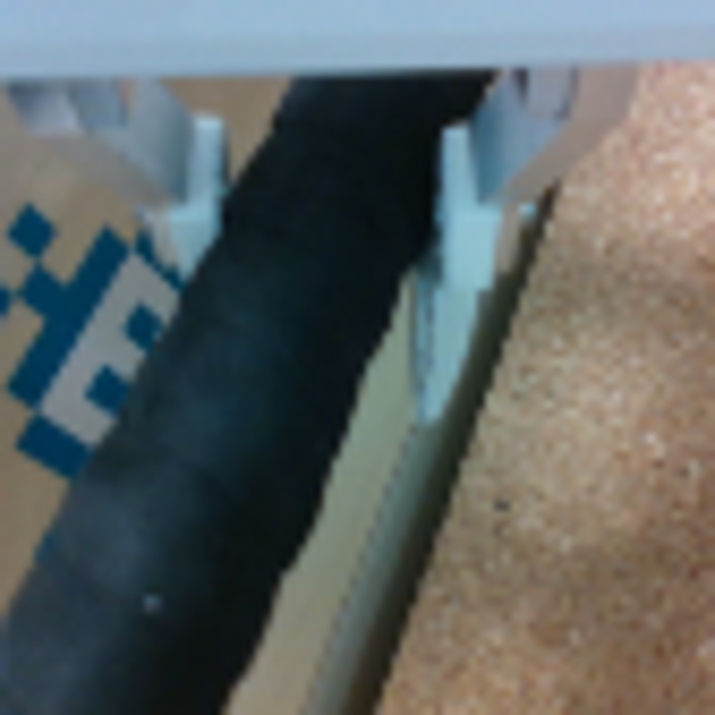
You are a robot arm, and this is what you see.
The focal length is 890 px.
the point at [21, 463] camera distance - 17.6 centimeters
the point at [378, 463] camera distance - 26.9 centimeters
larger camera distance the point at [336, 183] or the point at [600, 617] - The point at [600, 617]
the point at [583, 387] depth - 27.1 centimeters
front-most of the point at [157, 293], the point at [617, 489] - The point at [157, 293]
